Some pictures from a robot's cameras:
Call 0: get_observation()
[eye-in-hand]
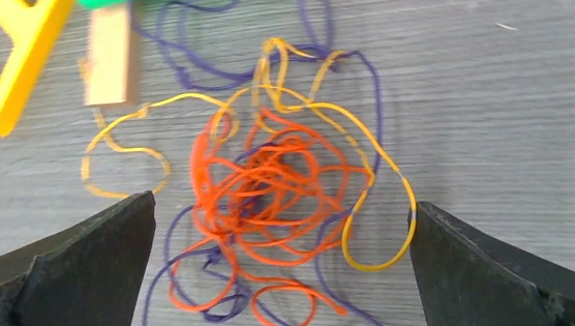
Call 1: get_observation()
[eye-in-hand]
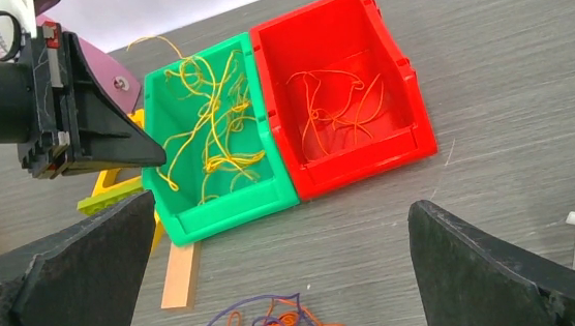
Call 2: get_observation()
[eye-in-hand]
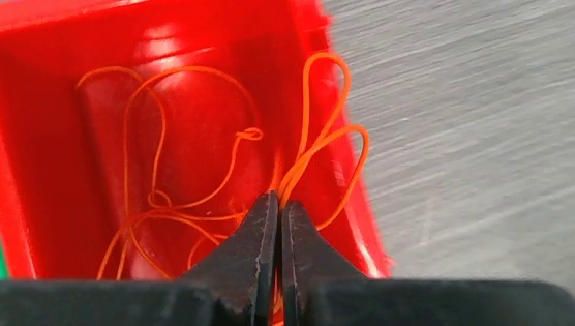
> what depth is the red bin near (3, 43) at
14.7 cm
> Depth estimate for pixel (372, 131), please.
23.5 cm
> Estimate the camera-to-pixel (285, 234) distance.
10.9 cm
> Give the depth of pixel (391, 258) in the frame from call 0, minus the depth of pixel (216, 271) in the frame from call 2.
12.0 cm
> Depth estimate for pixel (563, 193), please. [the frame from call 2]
24.6 cm
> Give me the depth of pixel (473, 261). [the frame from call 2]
24.1 cm
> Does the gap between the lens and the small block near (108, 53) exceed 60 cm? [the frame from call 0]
no
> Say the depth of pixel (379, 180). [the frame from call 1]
39.4 cm
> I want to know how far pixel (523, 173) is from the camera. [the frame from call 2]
24.4 cm
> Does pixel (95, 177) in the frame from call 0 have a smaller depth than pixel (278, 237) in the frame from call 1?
yes
